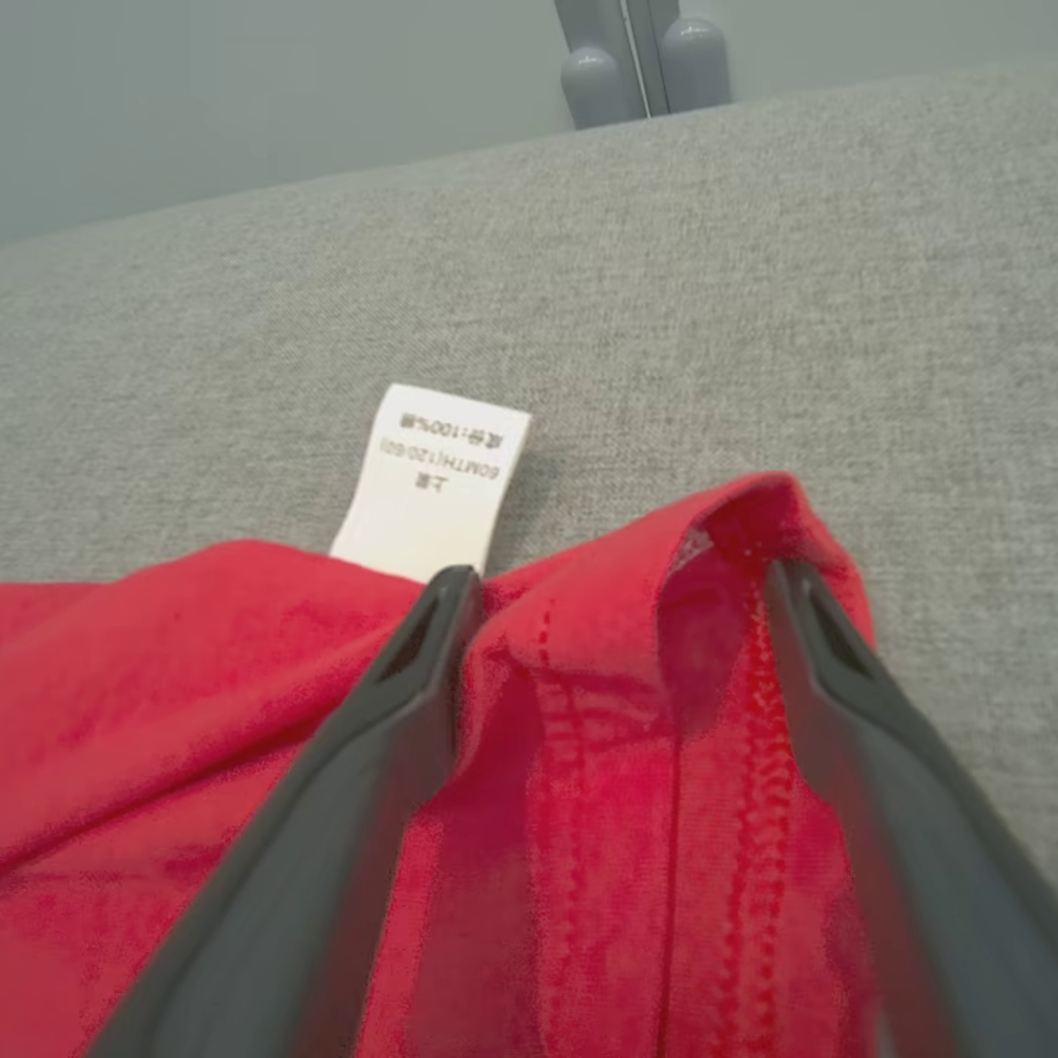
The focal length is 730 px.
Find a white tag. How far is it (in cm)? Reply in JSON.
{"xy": [450, 438], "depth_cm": 12.5}
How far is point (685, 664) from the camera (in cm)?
10.1
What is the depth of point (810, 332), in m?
0.134
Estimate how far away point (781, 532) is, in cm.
10.0
